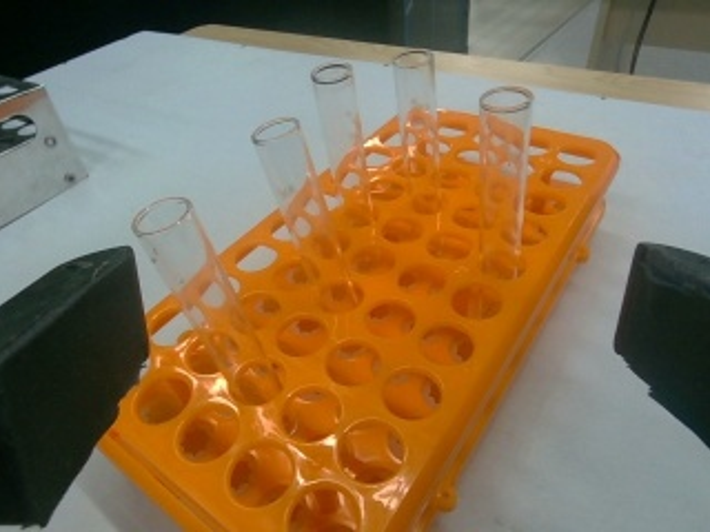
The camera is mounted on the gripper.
the test tube at [504, 100] physical width: 0.013 m.
